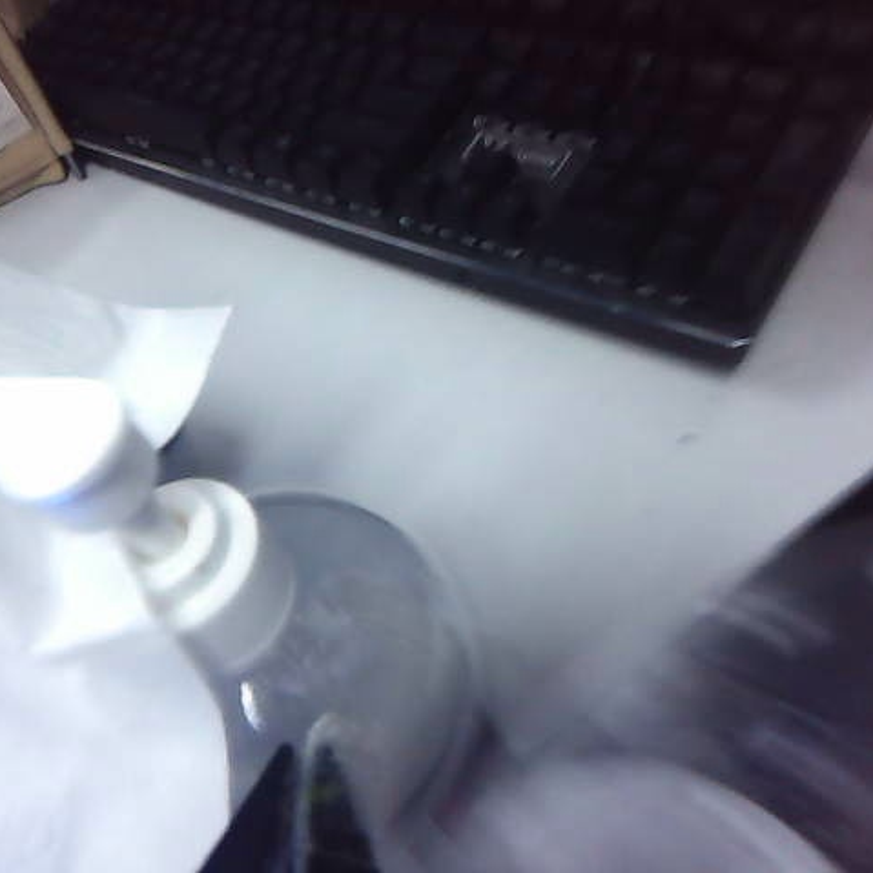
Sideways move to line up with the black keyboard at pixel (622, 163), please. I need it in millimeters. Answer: right: 89
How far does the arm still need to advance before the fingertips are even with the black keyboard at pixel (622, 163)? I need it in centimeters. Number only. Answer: 23.7
